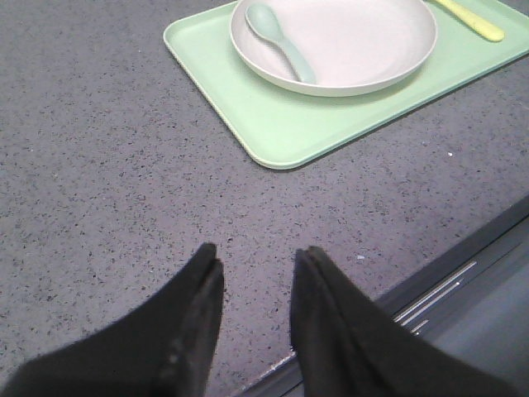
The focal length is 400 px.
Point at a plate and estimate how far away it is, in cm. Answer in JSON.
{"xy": [360, 45], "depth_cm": 46.0}
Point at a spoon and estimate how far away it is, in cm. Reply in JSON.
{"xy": [261, 18], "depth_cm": 47.2}
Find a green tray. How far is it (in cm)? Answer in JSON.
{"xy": [285, 128], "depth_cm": 38.8}
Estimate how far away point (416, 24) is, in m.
0.459
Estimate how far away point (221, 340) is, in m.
0.274
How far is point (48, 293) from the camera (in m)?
0.299
